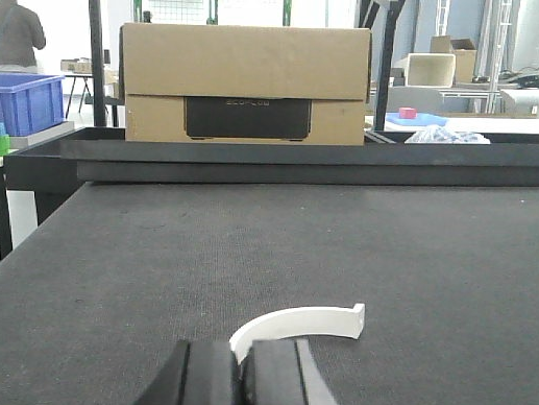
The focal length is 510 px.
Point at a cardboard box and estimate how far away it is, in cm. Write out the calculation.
Pixel: (228, 84)
Edge pixels: (123, 81), (367, 88)
Size in pixels = √((367 - 123)² + (88 - 81)²) = 244 px
Physical size ≈ 46.0 cm
Distance from the camera = focal length × physical size / size in pixels = 510 × 46.0 / 244 = 96.1 cm
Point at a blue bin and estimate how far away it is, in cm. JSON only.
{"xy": [20, 99], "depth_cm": 148.0}
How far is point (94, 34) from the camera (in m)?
1.781
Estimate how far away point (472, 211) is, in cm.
82.8
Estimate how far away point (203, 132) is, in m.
0.964
